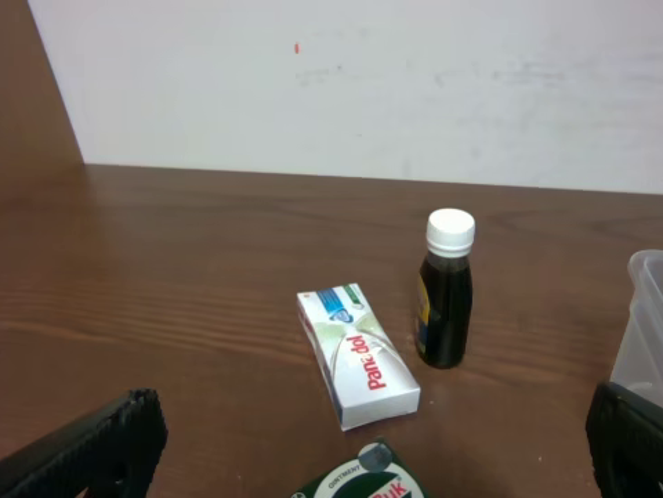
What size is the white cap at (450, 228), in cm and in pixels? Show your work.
True size ≈ 3.1 cm
Edges: (450, 209), (450, 257)
Size in pixels = 257 - 209 = 48 px
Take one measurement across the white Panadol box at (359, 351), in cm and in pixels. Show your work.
True size ≈ 4.9 cm
Edges: (321, 366), (388, 340)
Size in pixels = sqrt((388 - 321)^2 + (366 - 340)^2) = 72 px
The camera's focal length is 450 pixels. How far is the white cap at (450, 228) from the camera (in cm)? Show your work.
Depth = focal length * true size / size in pixels = 450 * 3.1 / 48 = 29.1 cm
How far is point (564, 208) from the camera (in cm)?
54.1
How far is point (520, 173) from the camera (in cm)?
57.3
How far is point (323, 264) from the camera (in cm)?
43.8
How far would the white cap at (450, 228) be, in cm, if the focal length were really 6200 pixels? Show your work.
Depth = focal length * true size / size in pixels = 6200 * 3.1 / 48 = 400.4 cm
